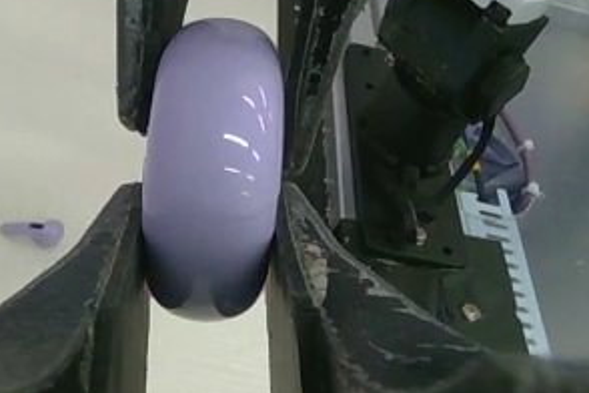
Prompt: Do you know how wide the lavender round case at pixel (215,137) is?
Response: 2 centimeters

Prompt: Measure the straight-line distance from the lavender round case at pixel (215,137) to the tiny lavender earbud at pixel (45,233).
Response: 33 centimeters

Prompt: Camera distance of the tiny lavender earbud at pixel (45,233)?
Response: 42 centimeters

Prompt: What is the longest dimension of the lavender round case at pixel (215,137)?
Response: 5 centimeters

